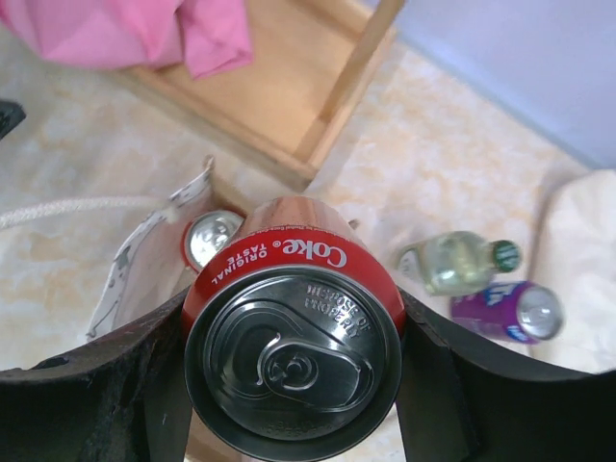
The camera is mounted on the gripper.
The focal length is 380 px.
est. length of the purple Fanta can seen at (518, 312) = 4.6 inches
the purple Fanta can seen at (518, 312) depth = 14.5 inches
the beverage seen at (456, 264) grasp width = 2.4 inches
